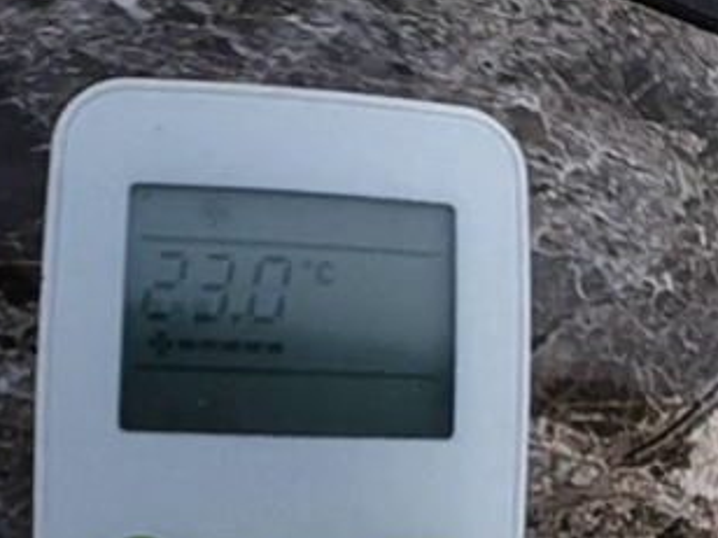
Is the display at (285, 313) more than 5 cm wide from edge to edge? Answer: no
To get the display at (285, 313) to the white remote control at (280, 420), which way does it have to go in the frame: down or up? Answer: down
